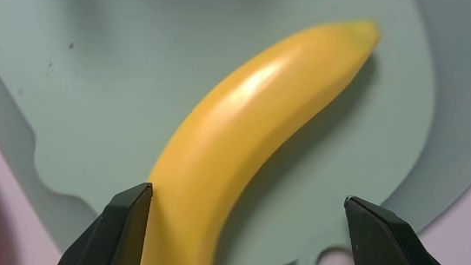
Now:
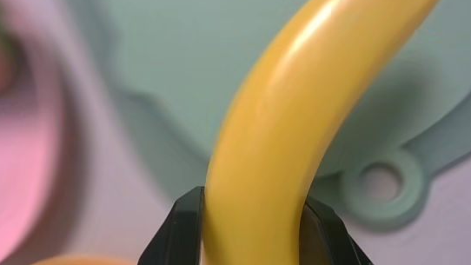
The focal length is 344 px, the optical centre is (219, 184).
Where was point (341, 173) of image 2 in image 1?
[296, 262]
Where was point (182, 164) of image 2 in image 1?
hidden
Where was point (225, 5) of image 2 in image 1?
[159, 97]
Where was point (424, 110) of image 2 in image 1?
[369, 192]
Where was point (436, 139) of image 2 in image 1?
hidden
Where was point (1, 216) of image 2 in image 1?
out of view
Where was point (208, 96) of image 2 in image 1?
hidden
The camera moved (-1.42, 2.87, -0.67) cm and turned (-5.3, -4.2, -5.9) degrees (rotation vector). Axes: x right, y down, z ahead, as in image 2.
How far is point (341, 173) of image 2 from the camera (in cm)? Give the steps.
In image 1: (296, 262)
Lens distortion: small
Without the rotation = (296, 262) rotated by (5.3, 4.2, 5.9) degrees = (314, 239)
Shift in y = 239 - 173 = 66 px
Pixels from centre = 239 - 184 = 55 px
Depth = (focal length × move down - pixels from centre × move ahead) / shift = (344 × 2.87 - 55 × (-0.67)) / 66 = (987.28 - (-36.85)) / 66 = 1024.13 / 66 = 15.5 cm
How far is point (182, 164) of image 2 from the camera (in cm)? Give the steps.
In image 1: hidden, so can't triangulate
Depth ≈ 17.7 cm
